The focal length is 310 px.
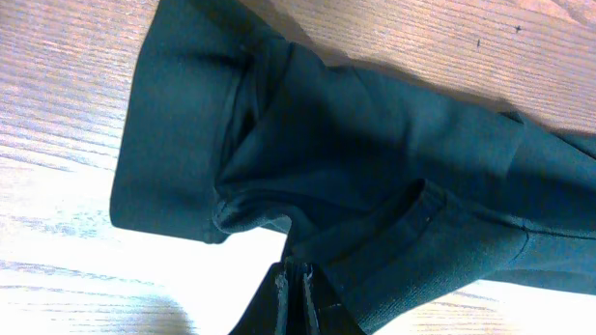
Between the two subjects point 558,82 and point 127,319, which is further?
point 558,82

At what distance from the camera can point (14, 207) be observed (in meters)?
0.204

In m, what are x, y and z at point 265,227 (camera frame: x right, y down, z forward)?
(-0.025, 0.047, 0.244)

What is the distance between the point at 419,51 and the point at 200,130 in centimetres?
17.6

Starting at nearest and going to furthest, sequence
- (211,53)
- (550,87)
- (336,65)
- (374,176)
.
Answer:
(211,53) → (336,65) → (374,176) → (550,87)

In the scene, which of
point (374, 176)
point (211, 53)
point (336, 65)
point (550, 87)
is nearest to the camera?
point (211, 53)

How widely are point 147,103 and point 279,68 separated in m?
0.092

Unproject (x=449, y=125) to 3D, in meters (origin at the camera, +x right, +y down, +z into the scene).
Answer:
(0.124, -0.034, 0.257)

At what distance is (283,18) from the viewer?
0.709ft

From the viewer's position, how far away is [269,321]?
0.060 meters

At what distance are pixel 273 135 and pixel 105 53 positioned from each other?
4.69 inches

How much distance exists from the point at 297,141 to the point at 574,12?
26.3cm

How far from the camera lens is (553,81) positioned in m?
0.275

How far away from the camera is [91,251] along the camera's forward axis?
0.220 metres

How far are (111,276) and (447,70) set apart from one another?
302mm

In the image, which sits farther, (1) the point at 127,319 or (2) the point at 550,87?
(2) the point at 550,87

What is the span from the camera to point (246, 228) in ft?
0.745

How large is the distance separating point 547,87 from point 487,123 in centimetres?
7.0

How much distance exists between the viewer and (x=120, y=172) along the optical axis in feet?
0.692

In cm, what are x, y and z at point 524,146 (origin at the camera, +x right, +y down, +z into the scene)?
(20.1, -1.9, 27.8)

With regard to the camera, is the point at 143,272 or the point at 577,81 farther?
the point at 577,81

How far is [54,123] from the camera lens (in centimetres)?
19.9

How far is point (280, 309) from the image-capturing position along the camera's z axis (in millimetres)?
67
